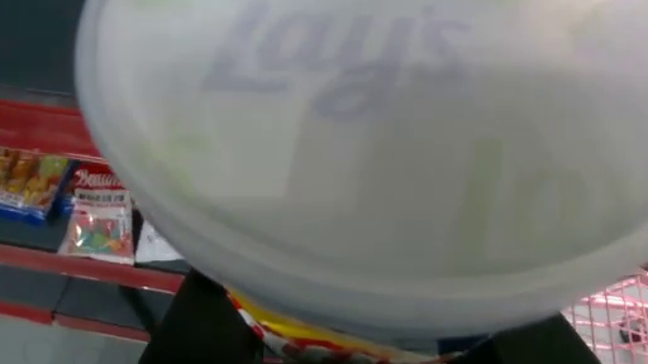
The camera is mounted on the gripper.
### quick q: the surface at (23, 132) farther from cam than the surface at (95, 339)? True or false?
false

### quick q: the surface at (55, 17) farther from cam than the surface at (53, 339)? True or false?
false

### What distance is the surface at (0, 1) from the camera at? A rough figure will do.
0.34 m

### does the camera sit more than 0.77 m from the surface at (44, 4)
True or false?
false

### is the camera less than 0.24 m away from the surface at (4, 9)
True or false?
false

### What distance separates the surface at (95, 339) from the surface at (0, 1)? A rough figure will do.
0.95 m

